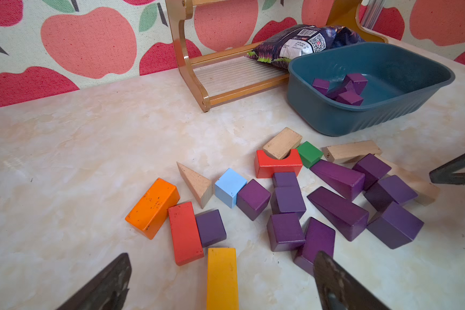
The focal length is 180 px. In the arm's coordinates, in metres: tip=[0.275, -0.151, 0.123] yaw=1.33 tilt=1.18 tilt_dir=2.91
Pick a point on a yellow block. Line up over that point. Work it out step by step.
Yellow block: pixel (222, 272)
Where the gripper would land: (223, 287)
Offset right in the image ≈ -0.001 m
Offset up in the image ≈ 0.011 m
Image right, in the arm's axes = (cos(yaw), sin(yaw)) = (cos(1.33), sin(1.33)) = (0.238, 0.971)
Image up, in the arm's axes = (-sin(yaw), cos(yaw)) = (-0.971, 0.238)
Move = offset right * image right + offset up * image up = -0.001 * (0.238, 0.971) + 0.011 * (-0.971, 0.238) = (-0.011, 0.002) m
Goal = tip + move = (0.275, -0.151) + (-0.011, 0.002) = (0.264, -0.149) m
Length of the move = sqrt((-0.011)^2 + 0.002^2) = 0.011 m
Lined up already (within 0.02 m)? 0.011 < 0.02, so yes
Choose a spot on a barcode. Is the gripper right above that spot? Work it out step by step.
Barcode: pixel (308, 32)
Where the gripper would land: (223, 287)
Offset right in the image ≈ 0.187 m
Offset up in the image ≈ 0.405 m
Image right, in the arm's axes = (cos(yaw), sin(yaw)) = (cos(1.33), sin(1.33)) = (0.238, 0.971)
Image up, in the arm's axes = (-sin(yaw), cos(yaw)) = (-0.971, 0.238)
Move = offset right * image right + offset up * image up = 0.187 * (0.238, 0.971) + 0.405 * (-0.971, 0.238) = (-0.349, 0.278) m
Goal = tip + move = (0.275, -0.151) + (-0.349, 0.278) = (-0.074, 0.127) m
Length of the move = sqrt((-0.349)^2 + 0.278^2) = 0.446 m
Lined up (within 0.02 m)? 0.446 >= 0.02, so no
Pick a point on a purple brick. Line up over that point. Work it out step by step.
Purple brick: pixel (396, 226)
Where the gripper would land: (223, 287)
Offset right in the image ≈ 0.177 m
Offset up in the image ≈ 0.045 m
Image right, in the arm's axes = (cos(yaw), sin(yaw)) = (cos(1.33), sin(1.33)) = (0.238, 0.971)
Image up, in the arm's axes = (-sin(yaw), cos(yaw)) = (-0.971, 0.238)
Move = offset right * image right + offset up * image up = 0.177 * (0.238, 0.971) + 0.045 * (-0.971, 0.238) = (-0.002, 0.183) m
Goal = tip + move = (0.275, -0.151) + (-0.002, 0.183) = (0.273, 0.032) m
Length of the move = sqrt((-0.002)^2 + 0.183^2) = 0.183 m
Lined up already (within 0.02 m)? 0.183 >= 0.02, so no
